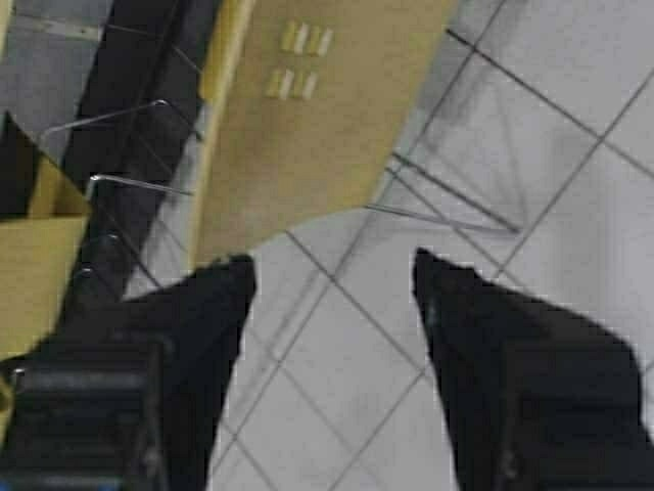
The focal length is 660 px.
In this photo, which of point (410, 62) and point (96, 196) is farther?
point (96, 196)

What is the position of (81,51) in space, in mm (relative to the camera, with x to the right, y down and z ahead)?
(-648, -419, 1548)

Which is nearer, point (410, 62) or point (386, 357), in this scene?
point (410, 62)

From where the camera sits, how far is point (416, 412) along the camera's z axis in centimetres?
135.9

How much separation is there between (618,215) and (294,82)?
2.469 ft

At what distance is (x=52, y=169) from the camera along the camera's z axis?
1329mm

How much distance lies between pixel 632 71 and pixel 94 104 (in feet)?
4.15

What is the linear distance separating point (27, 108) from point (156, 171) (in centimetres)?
34.7

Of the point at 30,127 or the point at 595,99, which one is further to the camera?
the point at 30,127

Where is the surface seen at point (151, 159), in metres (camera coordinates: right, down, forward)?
(-0.548, -0.188, 1.765)

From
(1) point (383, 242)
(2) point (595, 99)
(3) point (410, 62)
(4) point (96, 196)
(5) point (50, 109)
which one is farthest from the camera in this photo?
(4) point (96, 196)

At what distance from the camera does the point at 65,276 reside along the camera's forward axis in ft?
4.26

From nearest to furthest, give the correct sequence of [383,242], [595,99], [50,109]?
1. [595,99]
2. [383,242]
3. [50,109]

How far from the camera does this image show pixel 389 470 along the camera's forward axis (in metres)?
1.42

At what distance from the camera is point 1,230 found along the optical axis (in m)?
1.09

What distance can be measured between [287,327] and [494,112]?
69.4 cm

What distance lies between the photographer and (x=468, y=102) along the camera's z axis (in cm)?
122.8

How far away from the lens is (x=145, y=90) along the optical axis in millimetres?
1740

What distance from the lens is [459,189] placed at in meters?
1.25

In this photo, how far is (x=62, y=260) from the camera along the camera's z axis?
125.2 centimetres

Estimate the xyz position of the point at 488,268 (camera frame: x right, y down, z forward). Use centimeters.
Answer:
(25.0, 7.4, 123.5)

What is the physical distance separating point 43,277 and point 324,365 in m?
0.62

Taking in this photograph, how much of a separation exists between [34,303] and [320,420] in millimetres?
664
